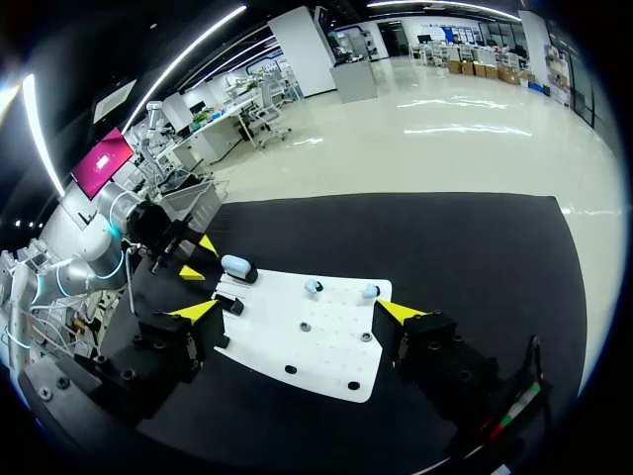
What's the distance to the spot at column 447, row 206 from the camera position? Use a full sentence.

In this image, the depth of the spot at column 447, row 206 is roughly 288 mm.

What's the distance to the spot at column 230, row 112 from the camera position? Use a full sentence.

In this image, the depth of the spot at column 230, row 112 is roughly 3000 mm.

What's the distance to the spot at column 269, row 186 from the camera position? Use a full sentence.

In this image, the depth of the spot at column 269, row 186 is roughly 2209 mm.

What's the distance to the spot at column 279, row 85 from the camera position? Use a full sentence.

In this image, the depth of the spot at column 279, row 85 is roughly 3950 mm.

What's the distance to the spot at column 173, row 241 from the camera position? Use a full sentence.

In this image, the depth of the spot at column 173, row 241 is roughly 329 mm.

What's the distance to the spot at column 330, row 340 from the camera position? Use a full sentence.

In this image, the depth of the spot at column 330, row 340 is roughly 230 mm.

